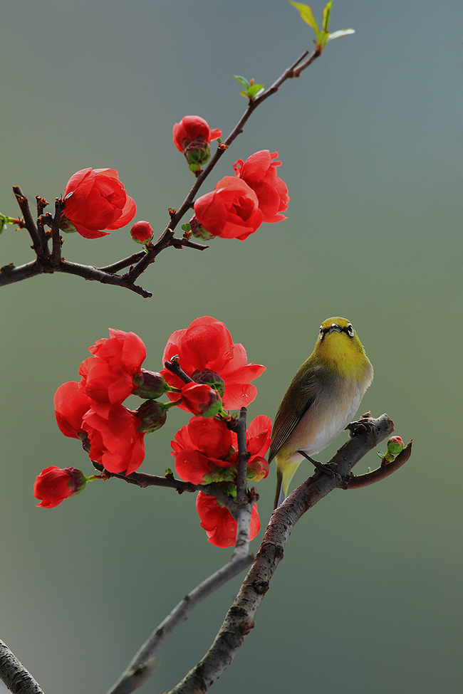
Checking: how far is the branch seen at (221, 151) from my camera right now in meters? Answer in a sentence. I'd estimate 0.351 m.
Find the distance between the flower cluster seen at (130, 427) and the camera. Measure in meters. Answer in a sentence. The depth is 0.320 m.
What's the distance to the red flower seen at (212, 361) from the camera position in meters? Tell me briefly. Looks like 0.353 m.
Please give distance of pixel (97, 381) from the flower cluster seen at (130, 427). Measure in meters. Tell me briefly. 0.026 m
Please report the distance between the lens and pixel (126, 364). Measure in meters. Answer in a sentence. I'd estimate 0.319 m.
Say the depth of pixel (211, 337). Measure in meters. Tell me briefly. Roughly 0.348 m.
